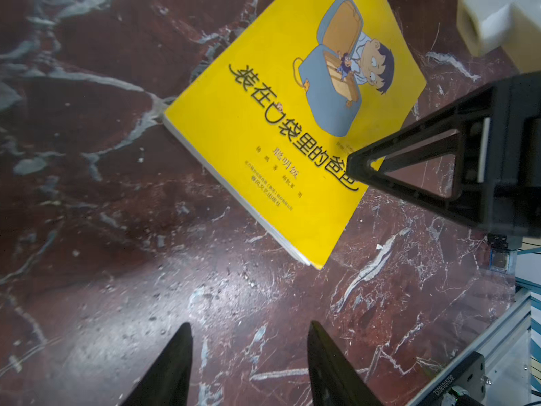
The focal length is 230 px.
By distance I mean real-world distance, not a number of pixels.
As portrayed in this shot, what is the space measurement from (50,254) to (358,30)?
0.262 m

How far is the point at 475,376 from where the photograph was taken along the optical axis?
363mm

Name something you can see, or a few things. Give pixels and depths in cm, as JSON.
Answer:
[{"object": "bright yellow book", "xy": [241, 141], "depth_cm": 14.7}]

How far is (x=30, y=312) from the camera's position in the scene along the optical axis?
0.355 feet

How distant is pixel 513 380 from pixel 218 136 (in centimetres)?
66.3

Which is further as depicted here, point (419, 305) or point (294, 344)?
point (419, 305)

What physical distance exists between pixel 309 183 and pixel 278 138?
0.040 meters

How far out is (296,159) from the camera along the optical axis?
168 millimetres

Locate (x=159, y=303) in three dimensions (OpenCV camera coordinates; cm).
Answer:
(-7.2, 6.1, 14.1)

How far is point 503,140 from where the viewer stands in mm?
111

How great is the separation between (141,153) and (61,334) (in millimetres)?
105

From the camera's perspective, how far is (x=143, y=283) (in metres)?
0.136

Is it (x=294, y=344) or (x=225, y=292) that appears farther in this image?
(x=294, y=344)

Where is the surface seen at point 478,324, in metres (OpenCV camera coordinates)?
(0.319, 0.177, 0.384)

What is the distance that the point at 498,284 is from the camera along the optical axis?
0.416 m

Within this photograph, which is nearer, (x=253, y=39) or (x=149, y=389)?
(x=149, y=389)

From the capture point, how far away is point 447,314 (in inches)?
13.13

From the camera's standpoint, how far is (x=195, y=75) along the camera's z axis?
14.4cm
